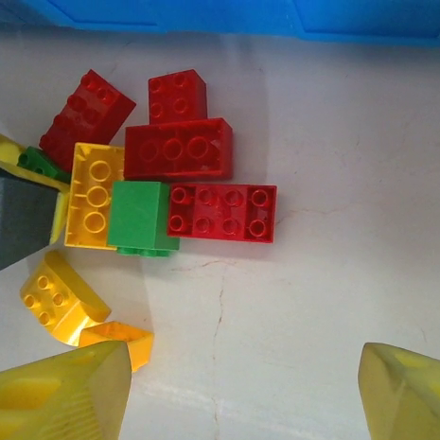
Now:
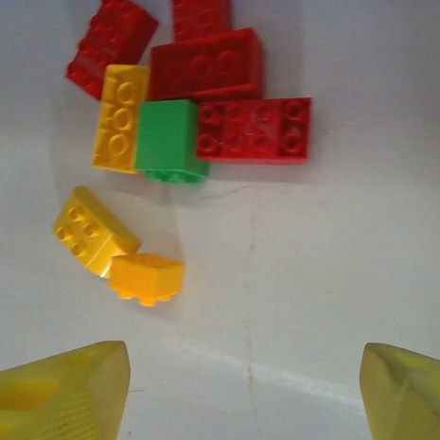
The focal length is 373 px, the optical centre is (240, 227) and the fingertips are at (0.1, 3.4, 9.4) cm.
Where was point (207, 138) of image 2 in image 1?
[178, 218]
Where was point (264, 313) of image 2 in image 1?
[231, 385]
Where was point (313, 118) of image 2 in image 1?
[278, 204]
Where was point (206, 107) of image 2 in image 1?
[178, 188]
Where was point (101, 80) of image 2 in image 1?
[76, 156]
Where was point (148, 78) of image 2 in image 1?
[122, 157]
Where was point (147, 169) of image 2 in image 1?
[119, 245]
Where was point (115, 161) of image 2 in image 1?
[89, 238]
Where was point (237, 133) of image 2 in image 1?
[206, 215]
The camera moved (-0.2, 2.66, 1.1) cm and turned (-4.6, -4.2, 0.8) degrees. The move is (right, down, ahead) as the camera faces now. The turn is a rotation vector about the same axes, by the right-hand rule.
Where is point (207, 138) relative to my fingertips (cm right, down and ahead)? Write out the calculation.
Same point in image 1: (178, 218)
Lens distortion: small
Corrected for the turn = (178, 218) rotated by (4.6, 4.2, -0.8) degrees = (205, 189)
Disparity in y = 189 - 138 = 51 px
Pixels from centre = 189 - 227 = -38 px
Depth = (focal length * move down - pixels from centre * move ahead) / disparity = (373 * 2.66 - (-38) * 1.1) / 51 = (992.18 - (-41.8)) / 51 = 1033.98 / 51 = 20.3 cm
Right of the camera = (x - centre x) * depth / focal length = (207 - 240) * 20.3 / 373 = -1.8 cm
Down from the camera = (y - centre y) * depth / focal length = (138 - 227) * 20.3 / 373 = -4.8 cm
Offset = (right, down, depth) - fingertips = (-1.8, -4.8, 20.3) - (0.1, 3.4, 9.4) = (-1.9, -8.2, 10.9) cm
Would the fingertips close on that exact spot? no
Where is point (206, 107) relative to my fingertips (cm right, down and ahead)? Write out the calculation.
Same point in image 1: (178, 188)
Lens distortion: small
Corrected for the turn = (178, 188) rotated by (4.6, 4.2, -0.8) degrees = (205, 159)
Disparity in y = 159 - 107 = 52 px
Pixels from centre = 159 - 227 = -68 px
Depth = (focal length * move down - pixels from centre * move ahead) / disparity = (373 * 2.66 - (-68) * 1.1) / 52 = (992.18 - (-74.8)) / 52 = 1066.98 / 52 = 20.5 cm
Right of the camera = (x - centre x) * depth / focal length = (206 - 240) * 20.5 / 373 = -1.9 cm
Down from the camera = (y - centre y) * depth / focal length = (107 - 227) * 20.5 / 373 = -6.6 cm
Offset = (right, down, depth) - fingertips = (-1.9, -6.6, 20.5) - (0.1, 3.4, 9.4) = (-2.0, -10.0, 11.1) cm
Would the fingertips close on that exact spot? no
